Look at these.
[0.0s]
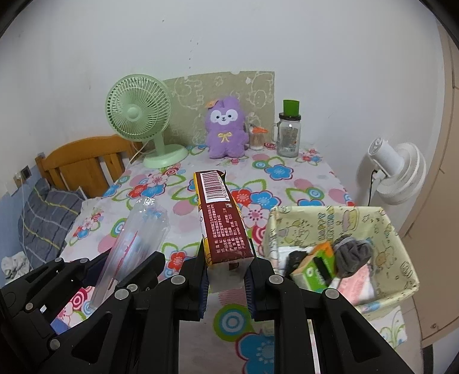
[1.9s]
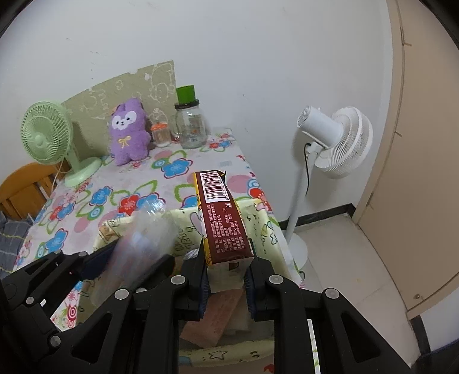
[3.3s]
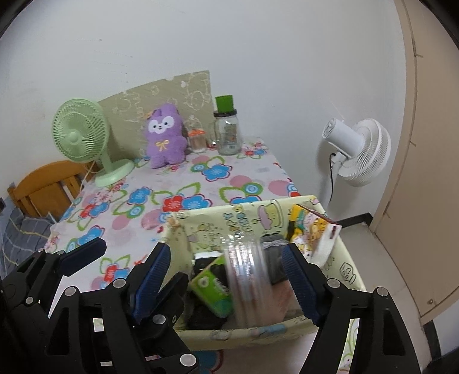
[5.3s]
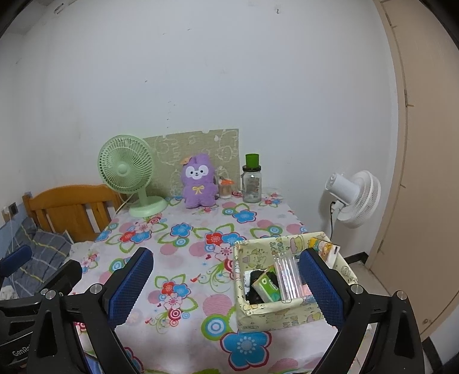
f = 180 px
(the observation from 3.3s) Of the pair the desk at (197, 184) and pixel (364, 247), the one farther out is pixel (364, 247).
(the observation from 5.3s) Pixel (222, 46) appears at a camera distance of 62 cm.
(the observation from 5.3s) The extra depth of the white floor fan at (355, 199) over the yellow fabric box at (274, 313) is 49 cm.
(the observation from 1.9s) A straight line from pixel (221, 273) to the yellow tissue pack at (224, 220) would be 3 cm long.
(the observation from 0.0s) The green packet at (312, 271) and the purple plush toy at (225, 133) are 49 cm apart.
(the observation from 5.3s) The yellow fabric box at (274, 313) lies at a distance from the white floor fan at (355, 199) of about 71 cm.
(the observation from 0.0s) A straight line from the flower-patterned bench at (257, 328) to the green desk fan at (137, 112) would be 55 cm long.
